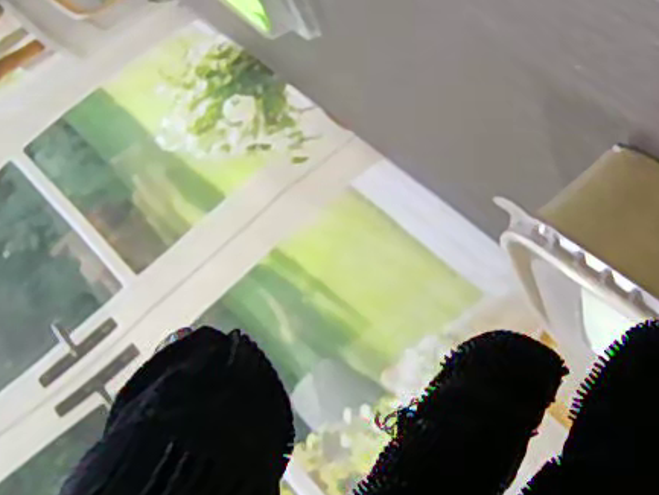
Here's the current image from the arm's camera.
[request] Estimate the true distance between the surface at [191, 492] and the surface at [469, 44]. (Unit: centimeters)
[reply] Best guess: 31.2 cm.
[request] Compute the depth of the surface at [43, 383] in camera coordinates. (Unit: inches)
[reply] I'd estimate 26.4 in.
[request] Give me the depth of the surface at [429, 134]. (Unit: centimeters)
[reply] Roughly 52.5 cm.
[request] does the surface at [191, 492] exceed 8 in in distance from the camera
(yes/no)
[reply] No.
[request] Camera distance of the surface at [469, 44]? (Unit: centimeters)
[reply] Approximately 36.9 cm.
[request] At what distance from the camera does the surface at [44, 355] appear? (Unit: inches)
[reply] I'd say 27.1 in.
